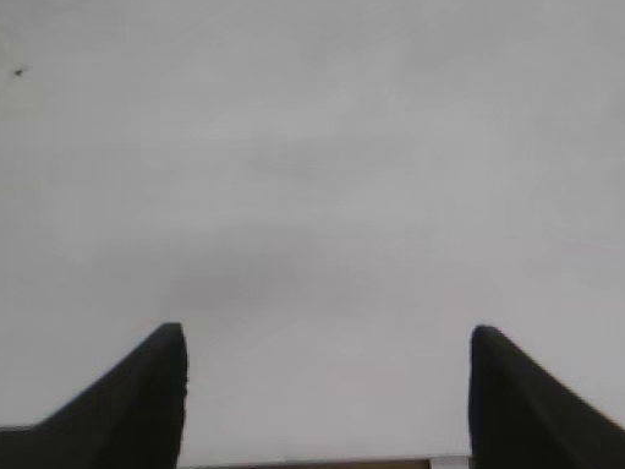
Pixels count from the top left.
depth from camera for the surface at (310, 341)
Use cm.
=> 32.3 cm
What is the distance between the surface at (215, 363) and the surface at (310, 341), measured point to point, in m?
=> 0.048 m
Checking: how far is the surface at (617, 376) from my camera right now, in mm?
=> 312 mm
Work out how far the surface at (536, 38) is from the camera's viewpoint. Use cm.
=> 39.1 cm
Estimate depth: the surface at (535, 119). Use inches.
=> 14.5 in
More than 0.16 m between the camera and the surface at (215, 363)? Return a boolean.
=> true
